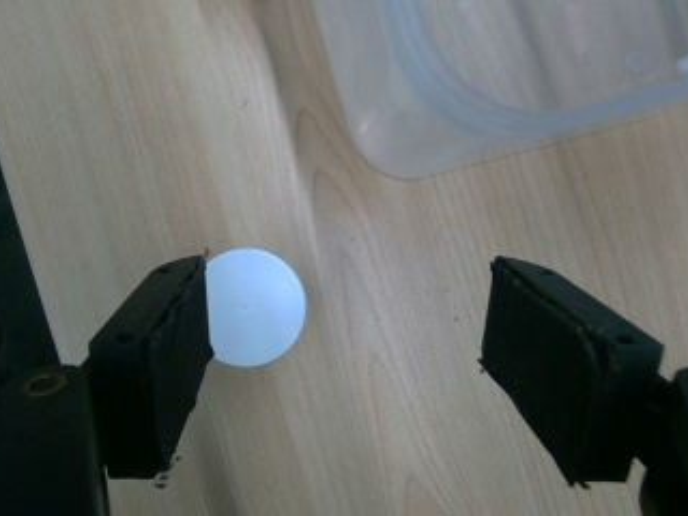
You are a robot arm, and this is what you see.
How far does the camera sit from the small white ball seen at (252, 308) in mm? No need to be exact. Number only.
153

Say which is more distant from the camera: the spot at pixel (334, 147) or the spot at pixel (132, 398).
spot at pixel (334, 147)

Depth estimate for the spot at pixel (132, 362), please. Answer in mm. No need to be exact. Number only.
66

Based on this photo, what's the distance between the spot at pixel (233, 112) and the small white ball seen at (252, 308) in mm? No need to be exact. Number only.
99

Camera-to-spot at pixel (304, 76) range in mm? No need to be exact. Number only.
212

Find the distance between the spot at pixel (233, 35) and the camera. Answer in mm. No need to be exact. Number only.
206

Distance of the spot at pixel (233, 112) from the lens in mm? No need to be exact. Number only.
206

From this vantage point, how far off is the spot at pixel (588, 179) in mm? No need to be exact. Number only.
234

